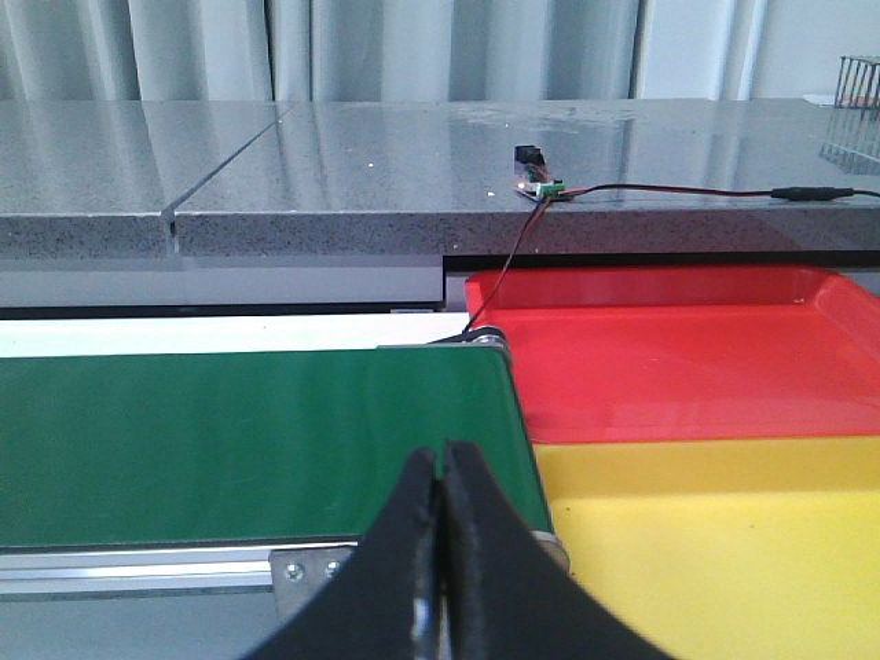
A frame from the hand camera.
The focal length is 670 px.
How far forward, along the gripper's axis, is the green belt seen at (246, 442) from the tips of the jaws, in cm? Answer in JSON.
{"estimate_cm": 17.3}
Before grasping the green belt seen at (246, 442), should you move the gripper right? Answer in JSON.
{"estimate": false}
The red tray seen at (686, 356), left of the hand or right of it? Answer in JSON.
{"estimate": "right"}
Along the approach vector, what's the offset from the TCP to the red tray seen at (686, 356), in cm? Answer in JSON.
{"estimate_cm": 36.7}
